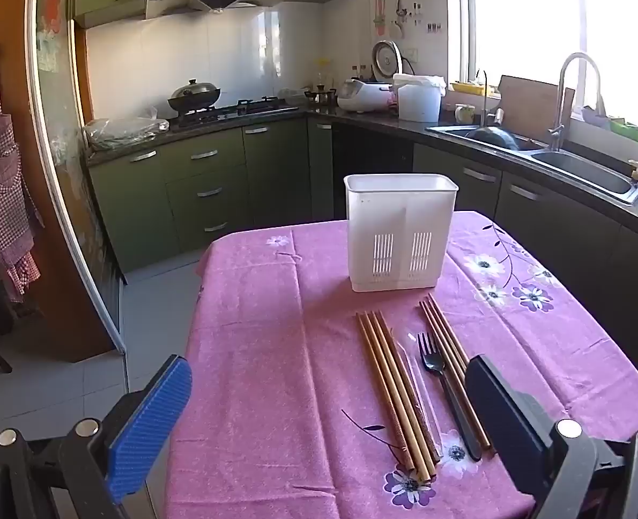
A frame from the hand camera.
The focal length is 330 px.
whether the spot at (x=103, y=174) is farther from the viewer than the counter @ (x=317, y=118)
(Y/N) N
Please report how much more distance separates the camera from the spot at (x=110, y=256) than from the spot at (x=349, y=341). 1.21m
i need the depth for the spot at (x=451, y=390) 0.32m
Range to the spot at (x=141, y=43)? 1.56m
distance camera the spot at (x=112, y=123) 1.41m
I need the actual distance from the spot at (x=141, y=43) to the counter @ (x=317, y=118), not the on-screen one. 1.29m
